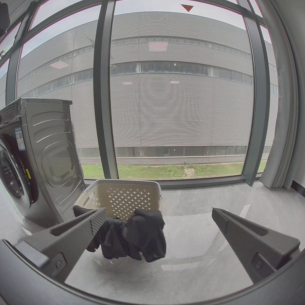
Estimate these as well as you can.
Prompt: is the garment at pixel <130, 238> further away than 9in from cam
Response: Yes

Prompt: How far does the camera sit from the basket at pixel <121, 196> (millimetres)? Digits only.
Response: 631

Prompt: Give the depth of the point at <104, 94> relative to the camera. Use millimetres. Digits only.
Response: 777

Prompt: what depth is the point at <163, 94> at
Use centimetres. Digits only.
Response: 86.7

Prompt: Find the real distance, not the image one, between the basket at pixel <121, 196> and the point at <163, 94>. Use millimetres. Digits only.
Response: 817

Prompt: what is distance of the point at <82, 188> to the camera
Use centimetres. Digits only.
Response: 77.2

